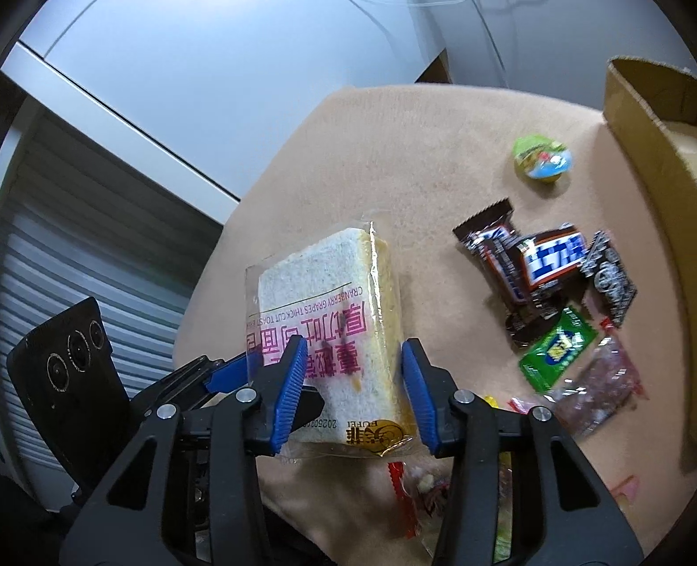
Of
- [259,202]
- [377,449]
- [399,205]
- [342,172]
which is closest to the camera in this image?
[377,449]

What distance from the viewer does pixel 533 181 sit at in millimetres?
148

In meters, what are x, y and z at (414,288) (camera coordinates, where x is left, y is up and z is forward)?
(-0.042, -0.003, 0.172)

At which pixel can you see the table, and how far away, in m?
(416,151), 0.210 m

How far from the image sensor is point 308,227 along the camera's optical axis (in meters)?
0.24

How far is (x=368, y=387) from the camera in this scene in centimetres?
10.7

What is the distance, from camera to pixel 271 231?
27.3 cm

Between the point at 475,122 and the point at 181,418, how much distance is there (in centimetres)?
27.1

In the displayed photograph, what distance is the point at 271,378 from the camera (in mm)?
89

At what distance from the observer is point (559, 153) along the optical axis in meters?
0.12

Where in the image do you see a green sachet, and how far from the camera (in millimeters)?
(558, 349), 112 millimeters

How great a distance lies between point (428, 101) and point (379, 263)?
0.708 ft

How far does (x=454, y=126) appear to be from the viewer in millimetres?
198

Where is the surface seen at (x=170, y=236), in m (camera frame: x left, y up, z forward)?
(0.301, 0.076, 0.387)

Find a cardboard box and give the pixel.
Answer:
[646,128]

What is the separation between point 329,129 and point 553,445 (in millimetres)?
349

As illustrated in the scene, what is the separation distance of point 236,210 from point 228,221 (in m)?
0.02

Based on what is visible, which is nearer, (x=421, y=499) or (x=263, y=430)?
(x=263, y=430)

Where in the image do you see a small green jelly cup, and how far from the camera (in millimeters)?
(542, 159), 133 millimeters

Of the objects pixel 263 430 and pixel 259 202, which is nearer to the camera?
pixel 263 430

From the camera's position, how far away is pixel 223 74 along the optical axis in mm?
237
